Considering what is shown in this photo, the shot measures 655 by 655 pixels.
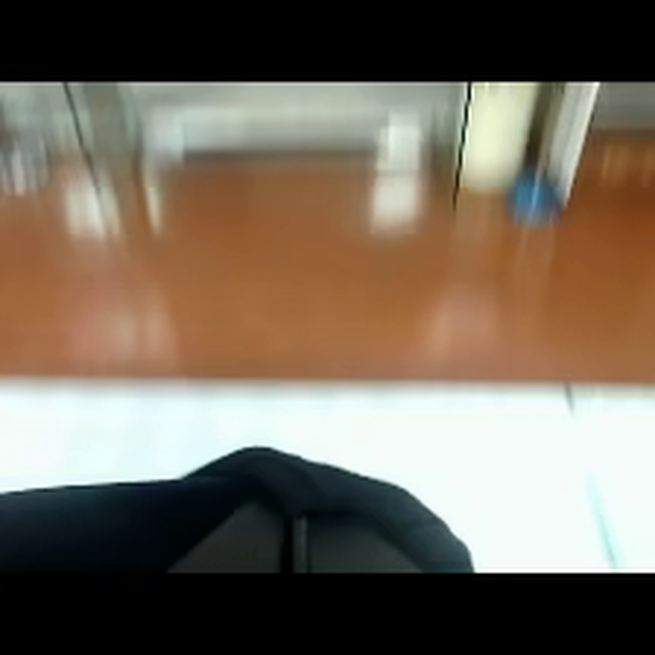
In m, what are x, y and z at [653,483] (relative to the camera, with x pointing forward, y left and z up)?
(0.767, -0.421, -0.136)

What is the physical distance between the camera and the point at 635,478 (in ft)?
2.534

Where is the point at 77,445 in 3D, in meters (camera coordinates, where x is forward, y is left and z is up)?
(0.841, 0.259, -0.103)

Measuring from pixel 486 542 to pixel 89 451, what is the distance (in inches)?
18.93

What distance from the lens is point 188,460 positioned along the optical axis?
32.13 inches

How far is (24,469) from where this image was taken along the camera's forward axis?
2.680 ft

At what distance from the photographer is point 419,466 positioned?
31.22 inches

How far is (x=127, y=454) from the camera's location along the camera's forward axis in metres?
0.829

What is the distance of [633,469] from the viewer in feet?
2.563

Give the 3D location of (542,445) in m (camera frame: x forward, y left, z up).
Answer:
(0.807, -0.311, -0.098)

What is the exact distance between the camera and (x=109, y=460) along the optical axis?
823 mm

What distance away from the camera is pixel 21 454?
2.738ft

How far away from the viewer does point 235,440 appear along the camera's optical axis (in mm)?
837
